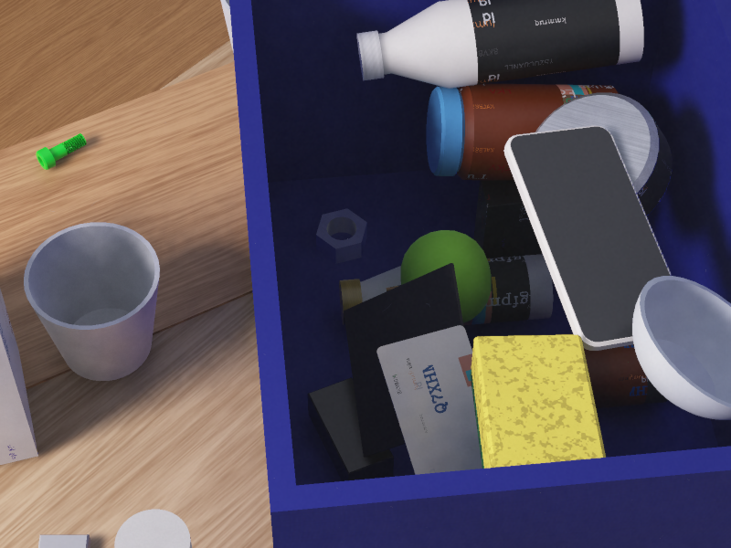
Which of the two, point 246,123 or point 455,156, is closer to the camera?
point 246,123

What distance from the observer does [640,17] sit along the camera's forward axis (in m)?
0.95

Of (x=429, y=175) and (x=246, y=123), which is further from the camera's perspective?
(x=429, y=175)

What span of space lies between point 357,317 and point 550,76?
0.755 ft

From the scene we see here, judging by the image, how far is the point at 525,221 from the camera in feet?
3.38

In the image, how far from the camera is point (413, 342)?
0.89 meters

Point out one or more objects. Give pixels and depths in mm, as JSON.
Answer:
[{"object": "sponge", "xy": [534, 400], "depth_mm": 799}, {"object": "bottle", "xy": [504, 40], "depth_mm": 951}]

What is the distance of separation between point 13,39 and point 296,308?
144.7 cm

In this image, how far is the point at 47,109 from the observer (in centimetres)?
226.5

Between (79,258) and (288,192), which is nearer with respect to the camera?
(79,258)

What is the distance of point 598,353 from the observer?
974 mm

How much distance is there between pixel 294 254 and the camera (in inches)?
42.31

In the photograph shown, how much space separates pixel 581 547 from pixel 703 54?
34.0cm

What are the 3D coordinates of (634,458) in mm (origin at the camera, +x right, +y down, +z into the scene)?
(127, 87, 727)

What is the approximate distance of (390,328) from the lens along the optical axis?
0.94m

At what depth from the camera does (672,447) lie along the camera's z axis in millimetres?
982

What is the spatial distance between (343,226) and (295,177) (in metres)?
0.06

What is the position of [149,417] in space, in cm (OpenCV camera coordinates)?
(-14.0, 9.3, 99.9)
